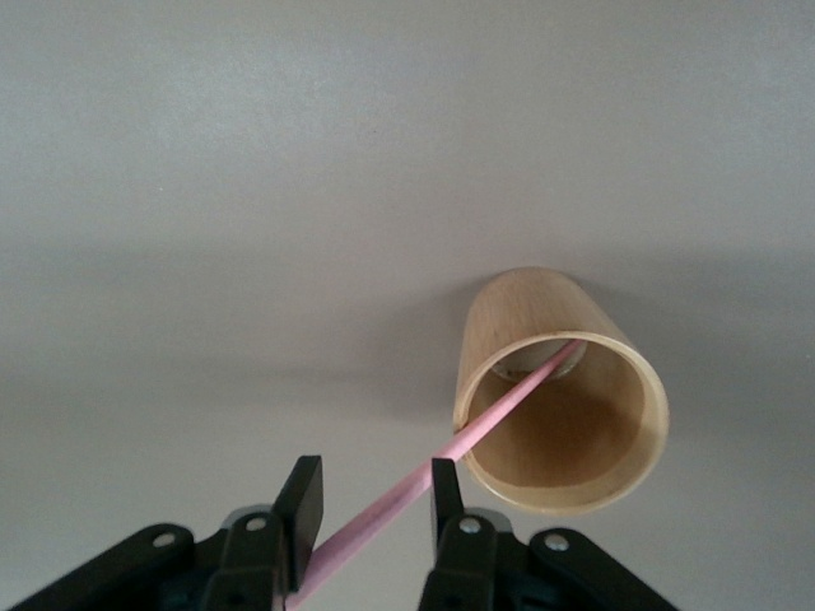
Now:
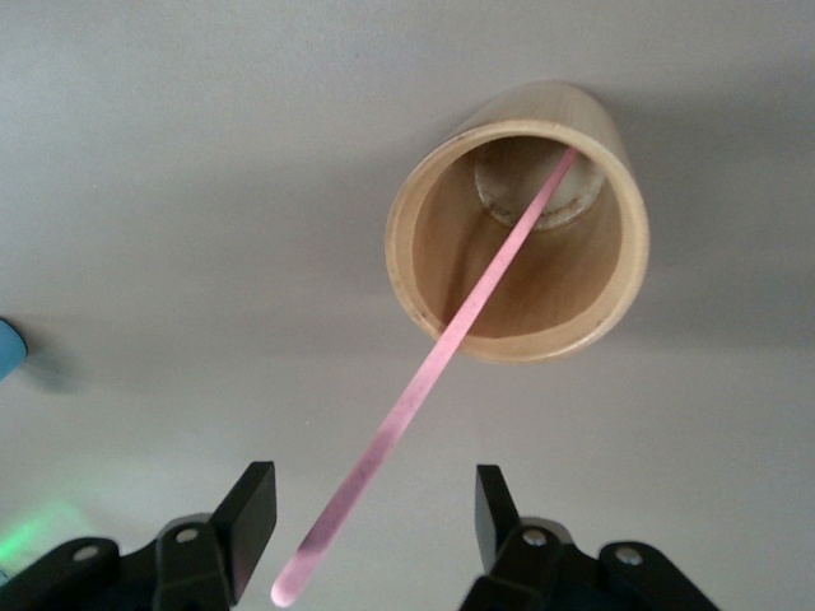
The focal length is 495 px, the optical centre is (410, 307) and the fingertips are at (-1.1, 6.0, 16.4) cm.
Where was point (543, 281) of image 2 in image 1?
[553, 435]
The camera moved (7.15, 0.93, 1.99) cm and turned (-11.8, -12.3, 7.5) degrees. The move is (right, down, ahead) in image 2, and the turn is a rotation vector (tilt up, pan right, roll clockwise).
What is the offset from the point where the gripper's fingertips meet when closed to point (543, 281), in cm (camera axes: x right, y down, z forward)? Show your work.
In image 1: (553, 435)
Lens distortion: small
Without the rotation = (553, 435) rotated by (11.8, 12.3, -7.5) degrees = (682, 309)
Shift in x = 682 - 543 = 139 px
Pixels from centre = 682 - 410 = 272 px
Depth = (focal length × move right - pixels from centre × move ahead) / shift = (495 × 7.15 - 272 × 1.99) / 139 = (3539.25 - 541.28) / 139 = 2997.97 / 139 = 21.6 cm
Right of the camera = (x - centre x) × depth / focal length = (543 - 410) × 21.6 / 495 = 5.8 cm
Down from the camera = (y - centre y) × depth / focal length = (281 - 307) × 21.6 / 495 = -1.1 cm
From the fingertips = (right, down, depth) - fingertips = (5.8, -1.1, 21.6) - (-1.1, 6.0, 16.4) = (6.9, -7.1, 5.2) cm
Is that point where the fingertips would close? no
